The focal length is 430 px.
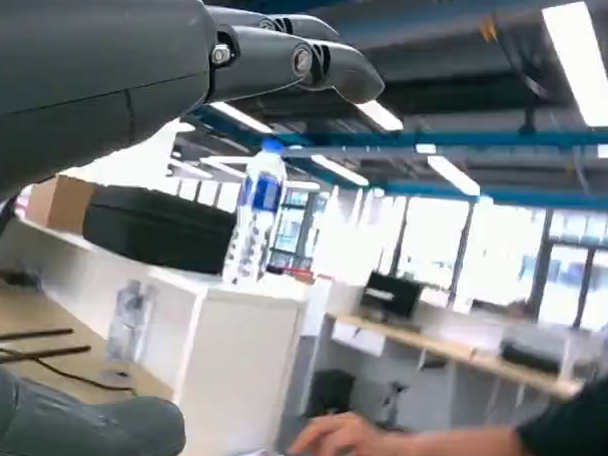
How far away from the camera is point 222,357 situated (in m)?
0.56

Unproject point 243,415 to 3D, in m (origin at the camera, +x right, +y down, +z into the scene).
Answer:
(-0.086, 0.265, 0.600)

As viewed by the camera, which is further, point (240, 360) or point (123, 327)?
point (123, 327)

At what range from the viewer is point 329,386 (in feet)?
8.32

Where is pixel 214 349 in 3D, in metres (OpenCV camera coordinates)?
(-0.117, 0.158, 0.554)

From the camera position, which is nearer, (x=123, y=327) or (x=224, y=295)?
(x=224, y=295)

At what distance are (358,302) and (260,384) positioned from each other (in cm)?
225.6

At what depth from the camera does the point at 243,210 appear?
0.62 m

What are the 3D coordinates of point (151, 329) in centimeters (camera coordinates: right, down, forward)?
(-32.5, 21.6, 89.6)

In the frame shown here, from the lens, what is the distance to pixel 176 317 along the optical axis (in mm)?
848

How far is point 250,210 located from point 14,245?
1280mm

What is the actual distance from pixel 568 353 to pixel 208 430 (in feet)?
6.57

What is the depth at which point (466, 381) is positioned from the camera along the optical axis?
2197mm

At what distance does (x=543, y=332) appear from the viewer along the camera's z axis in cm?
211.5

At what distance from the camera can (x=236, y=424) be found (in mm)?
593

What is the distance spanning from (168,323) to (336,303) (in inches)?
75.95

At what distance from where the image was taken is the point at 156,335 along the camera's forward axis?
882 millimetres

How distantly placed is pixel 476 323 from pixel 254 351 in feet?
6.61

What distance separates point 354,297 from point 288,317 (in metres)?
2.21

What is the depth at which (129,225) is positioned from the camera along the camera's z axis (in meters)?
0.61
